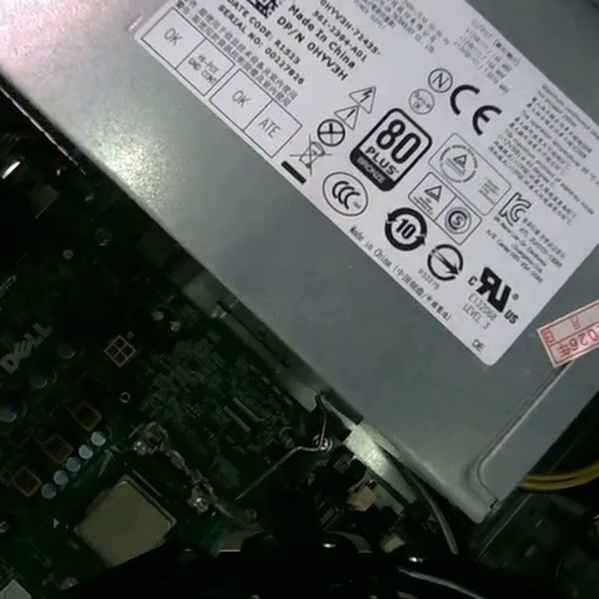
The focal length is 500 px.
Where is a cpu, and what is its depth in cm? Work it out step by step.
Pixel: (124, 517)
Edges: (97, 553), (150, 500)
Size in the image = sqrt((150 - 97)^2 + (553 - 500)^2) = 75 px
Actual size ≈ 3.2 cm
Depth = focal length * actual size / size in the image = 500 * 3.2 / 75 = 21.3 cm
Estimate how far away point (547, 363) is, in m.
0.079
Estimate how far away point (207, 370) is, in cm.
21.8
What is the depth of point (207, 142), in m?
0.078
